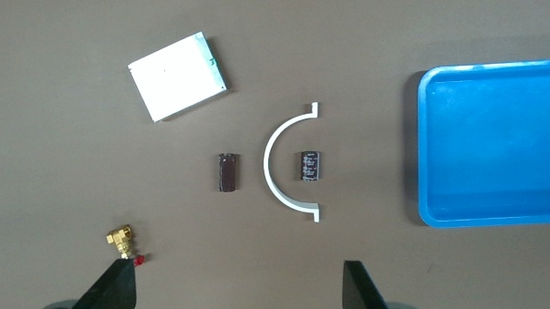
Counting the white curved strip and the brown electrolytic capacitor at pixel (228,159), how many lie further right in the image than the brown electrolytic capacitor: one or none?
One.
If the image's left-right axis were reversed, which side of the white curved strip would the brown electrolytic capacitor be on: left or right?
Right.
